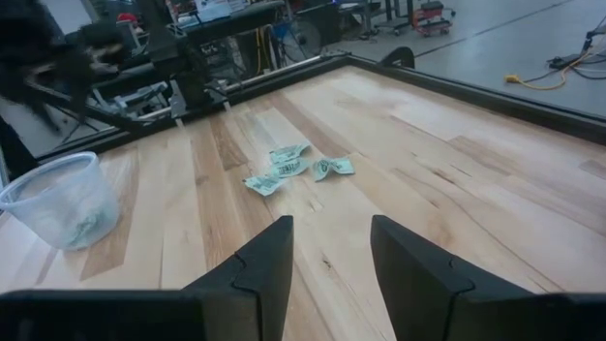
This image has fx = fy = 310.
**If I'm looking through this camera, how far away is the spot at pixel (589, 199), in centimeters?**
27.1

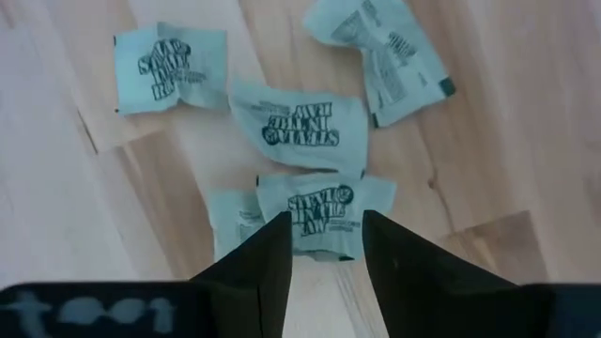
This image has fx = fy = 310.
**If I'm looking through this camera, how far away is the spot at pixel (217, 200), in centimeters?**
11.9

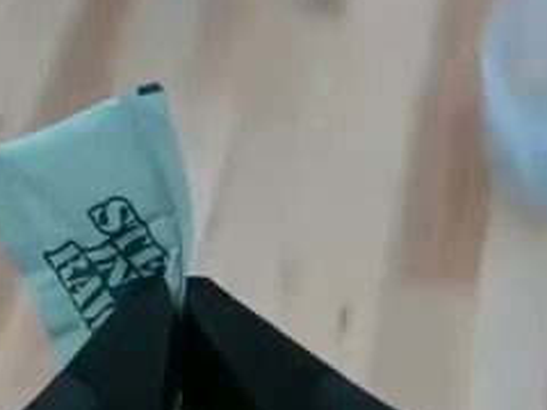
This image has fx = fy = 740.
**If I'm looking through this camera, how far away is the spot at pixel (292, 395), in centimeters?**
7.2

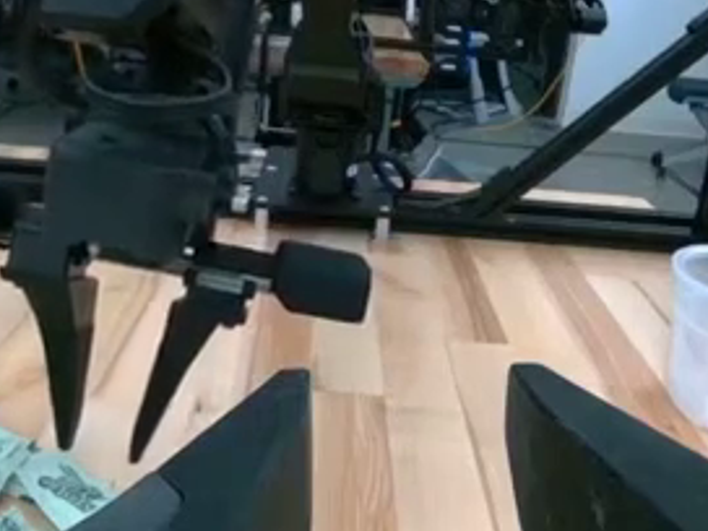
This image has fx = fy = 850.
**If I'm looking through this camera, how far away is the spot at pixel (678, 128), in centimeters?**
350.3

